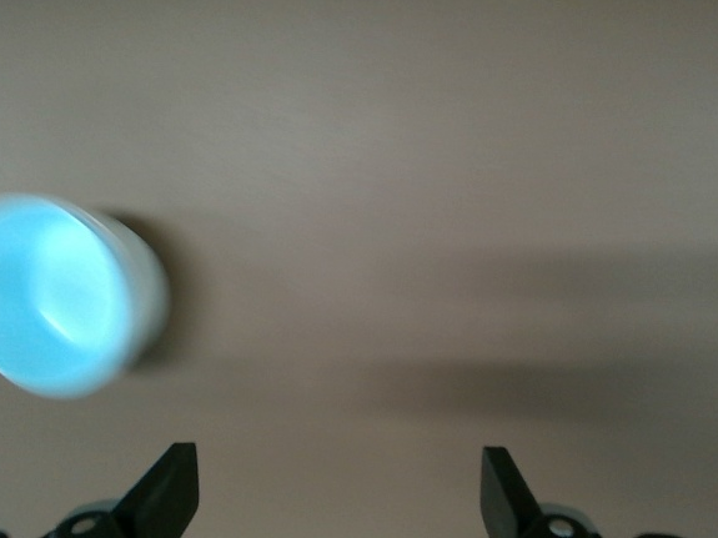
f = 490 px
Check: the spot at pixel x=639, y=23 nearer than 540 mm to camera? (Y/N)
Y

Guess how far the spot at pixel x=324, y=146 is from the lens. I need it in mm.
around 318 mm

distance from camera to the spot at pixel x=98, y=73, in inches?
around 13.3 in

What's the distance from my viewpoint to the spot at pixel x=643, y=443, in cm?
around 30.4 cm

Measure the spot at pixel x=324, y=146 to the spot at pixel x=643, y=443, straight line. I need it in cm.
around 28.5 cm

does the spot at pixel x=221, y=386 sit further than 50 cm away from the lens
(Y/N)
N

